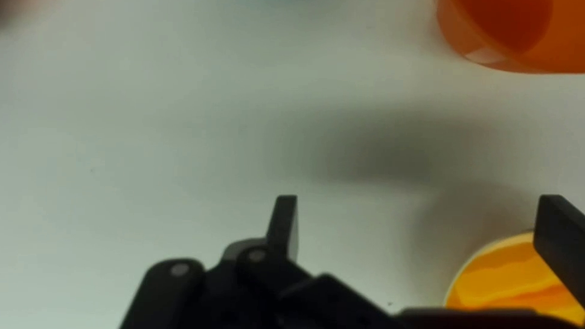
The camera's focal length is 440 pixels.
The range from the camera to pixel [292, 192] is 20.9 cm.
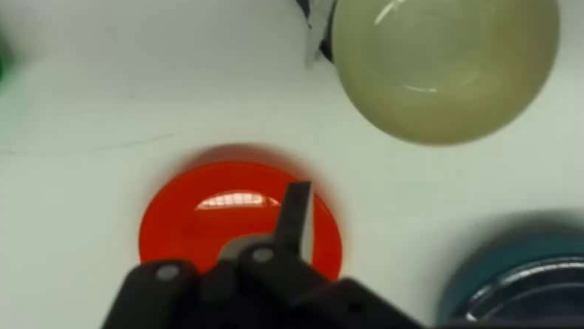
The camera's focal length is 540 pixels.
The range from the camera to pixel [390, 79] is 21.8 cm.
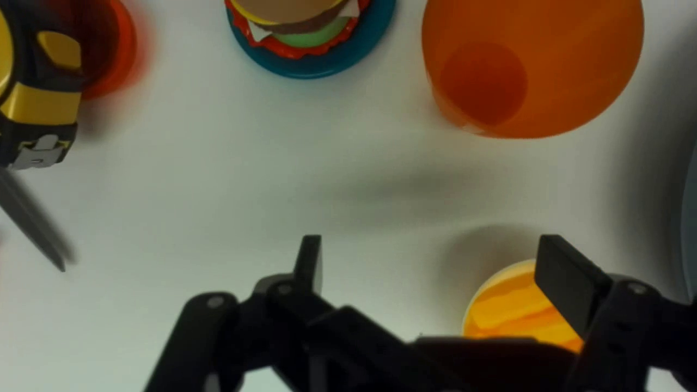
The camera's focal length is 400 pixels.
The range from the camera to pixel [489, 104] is 21.5 cm.
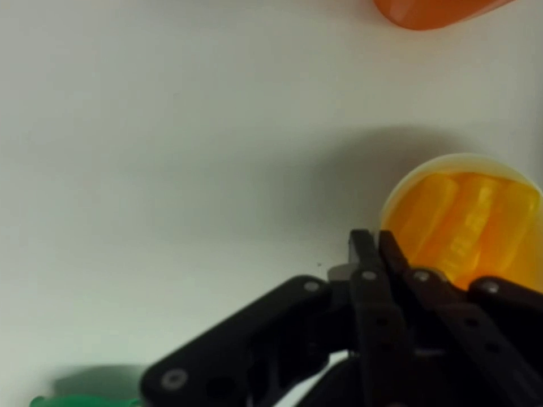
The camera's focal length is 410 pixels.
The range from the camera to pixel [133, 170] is 20.7 cm.
